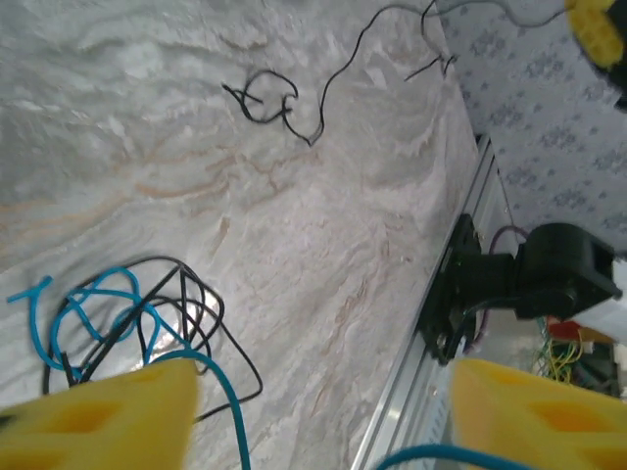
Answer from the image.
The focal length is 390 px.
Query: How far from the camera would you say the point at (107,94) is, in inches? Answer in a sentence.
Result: It's 6.5 inches away.
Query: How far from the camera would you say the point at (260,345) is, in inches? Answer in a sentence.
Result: It's 8.7 inches away.
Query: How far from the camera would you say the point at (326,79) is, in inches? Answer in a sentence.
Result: It's 11.6 inches away.
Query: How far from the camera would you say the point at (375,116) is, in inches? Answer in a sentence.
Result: It's 13.7 inches away.
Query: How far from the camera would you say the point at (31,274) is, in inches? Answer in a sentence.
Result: It's 5.5 inches away.
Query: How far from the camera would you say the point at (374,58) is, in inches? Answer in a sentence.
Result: It's 14.0 inches away.
